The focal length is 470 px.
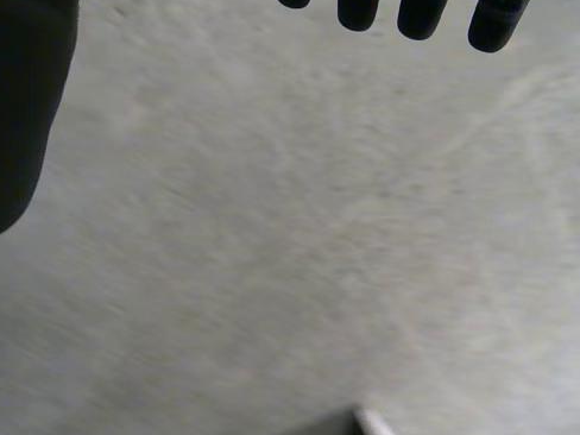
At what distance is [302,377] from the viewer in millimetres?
981

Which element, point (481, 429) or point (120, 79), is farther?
point (481, 429)

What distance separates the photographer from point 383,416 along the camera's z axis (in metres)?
1.131

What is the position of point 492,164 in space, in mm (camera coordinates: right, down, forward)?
(370, -98, 866)

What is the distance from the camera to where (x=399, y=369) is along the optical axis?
106.5 cm

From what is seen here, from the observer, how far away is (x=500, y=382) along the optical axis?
1.213m

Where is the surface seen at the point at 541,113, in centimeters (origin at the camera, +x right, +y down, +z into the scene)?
(45.0, -18.7, 84.4)

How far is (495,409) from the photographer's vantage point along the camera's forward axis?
1266mm

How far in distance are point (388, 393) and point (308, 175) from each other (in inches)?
24.04

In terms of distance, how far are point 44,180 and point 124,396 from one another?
1.460 ft

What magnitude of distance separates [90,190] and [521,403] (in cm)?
122.3

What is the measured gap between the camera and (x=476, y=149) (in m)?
0.836

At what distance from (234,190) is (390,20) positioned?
1.126 ft

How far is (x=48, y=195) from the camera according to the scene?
646mm

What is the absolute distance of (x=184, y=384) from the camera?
894 mm

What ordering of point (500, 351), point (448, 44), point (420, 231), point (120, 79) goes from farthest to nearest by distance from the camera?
point (500, 351), point (420, 231), point (448, 44), point (120, 79)

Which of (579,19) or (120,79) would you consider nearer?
(120,79)

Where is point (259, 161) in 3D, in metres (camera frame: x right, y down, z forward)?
(-0.047, -0.088, 0.719)

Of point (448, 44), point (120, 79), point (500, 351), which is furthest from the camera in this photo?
point (500, 351)

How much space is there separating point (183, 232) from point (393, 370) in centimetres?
60.1

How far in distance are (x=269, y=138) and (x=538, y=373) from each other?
1.009 meters

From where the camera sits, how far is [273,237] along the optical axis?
795mm

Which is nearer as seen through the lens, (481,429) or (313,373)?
(313,373)
